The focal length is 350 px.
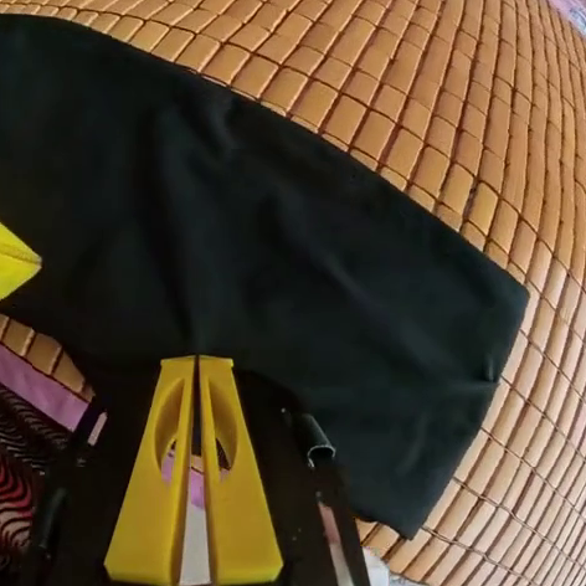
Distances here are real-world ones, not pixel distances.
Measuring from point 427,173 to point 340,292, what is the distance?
0.118 meters

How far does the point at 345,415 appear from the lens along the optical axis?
0.194m

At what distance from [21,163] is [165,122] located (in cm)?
10.4

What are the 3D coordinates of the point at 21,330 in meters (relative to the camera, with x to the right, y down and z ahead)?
(-0.165, 0.018, 0.170)

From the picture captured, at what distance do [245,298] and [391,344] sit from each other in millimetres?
88

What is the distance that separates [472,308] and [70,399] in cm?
25.7

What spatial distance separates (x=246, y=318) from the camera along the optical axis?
19.2 centimetres

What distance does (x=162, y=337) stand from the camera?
181mm

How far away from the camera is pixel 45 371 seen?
0.170 meters

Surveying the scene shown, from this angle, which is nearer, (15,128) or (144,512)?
(144,512)

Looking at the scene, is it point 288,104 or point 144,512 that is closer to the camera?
point 144,512

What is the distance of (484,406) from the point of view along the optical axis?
21.3 cm

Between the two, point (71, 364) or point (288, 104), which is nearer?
point (71, 364)

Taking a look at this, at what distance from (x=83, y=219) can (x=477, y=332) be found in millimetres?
254

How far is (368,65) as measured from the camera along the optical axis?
0.259 m

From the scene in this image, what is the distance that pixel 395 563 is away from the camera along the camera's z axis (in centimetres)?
19.3

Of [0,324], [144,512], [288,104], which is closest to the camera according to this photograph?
[144,512]

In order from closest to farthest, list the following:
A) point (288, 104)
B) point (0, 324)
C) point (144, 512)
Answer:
point (144, 512) → point (0, 324) → point (288, 104)

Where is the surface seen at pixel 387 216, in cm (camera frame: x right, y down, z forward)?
(5.9, -4.7, 21.7)

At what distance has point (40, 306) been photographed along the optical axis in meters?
0.171

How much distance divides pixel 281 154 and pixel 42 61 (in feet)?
0.674

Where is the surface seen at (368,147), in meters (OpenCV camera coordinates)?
(0.055, -0.101, 0.240)

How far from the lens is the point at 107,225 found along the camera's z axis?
0.187m
